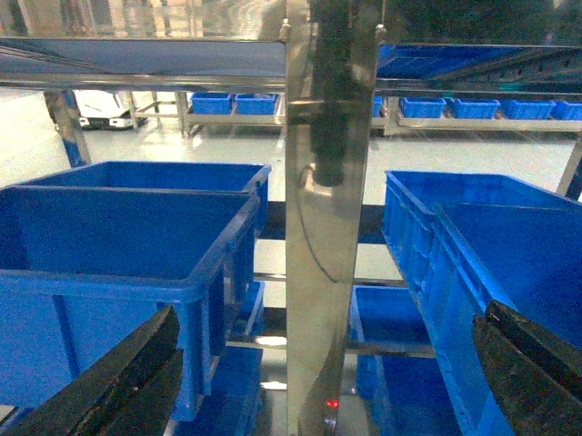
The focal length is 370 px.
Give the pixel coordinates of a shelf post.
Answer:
(323,228)

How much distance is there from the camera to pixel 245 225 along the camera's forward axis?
520mm

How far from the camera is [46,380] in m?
0.390

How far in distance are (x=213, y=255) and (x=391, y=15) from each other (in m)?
0.288

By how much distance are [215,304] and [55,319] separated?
153mm

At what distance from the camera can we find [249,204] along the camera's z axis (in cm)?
59.4

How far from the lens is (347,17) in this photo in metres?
0.164

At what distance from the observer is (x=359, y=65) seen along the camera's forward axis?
0.147m

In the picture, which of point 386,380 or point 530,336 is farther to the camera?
point 386,380

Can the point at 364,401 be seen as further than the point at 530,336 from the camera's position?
Yes

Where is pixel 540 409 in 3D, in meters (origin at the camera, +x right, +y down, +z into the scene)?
(0.052, 0.039, 0.078)

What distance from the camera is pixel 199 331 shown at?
388mm

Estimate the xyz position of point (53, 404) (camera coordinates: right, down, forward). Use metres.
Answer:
(-0.046, 0.033, 0.068)

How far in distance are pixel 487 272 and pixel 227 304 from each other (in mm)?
311

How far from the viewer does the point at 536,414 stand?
0.079 meters

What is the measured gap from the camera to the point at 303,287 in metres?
0.211

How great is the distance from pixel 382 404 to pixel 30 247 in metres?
0.797

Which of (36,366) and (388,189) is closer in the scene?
(36,366)
